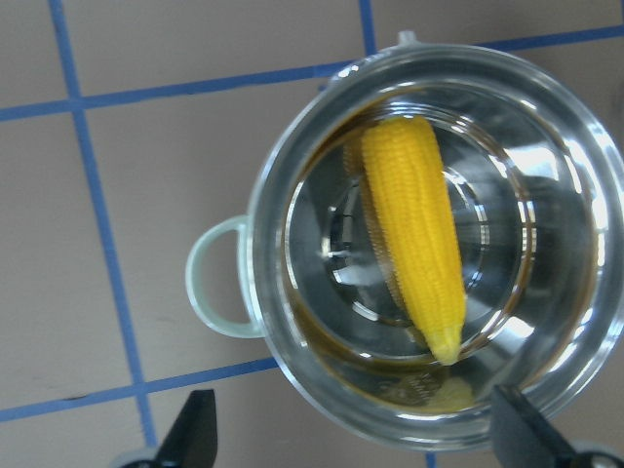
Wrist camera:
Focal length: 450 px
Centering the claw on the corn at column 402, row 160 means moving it 4.5 cm to the right and 9.2 cm up.
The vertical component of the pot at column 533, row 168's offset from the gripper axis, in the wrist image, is 8.7 cm up.
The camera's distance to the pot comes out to 30.4 cm.
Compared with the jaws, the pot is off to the right.
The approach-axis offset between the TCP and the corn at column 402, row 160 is 14.4 cm.
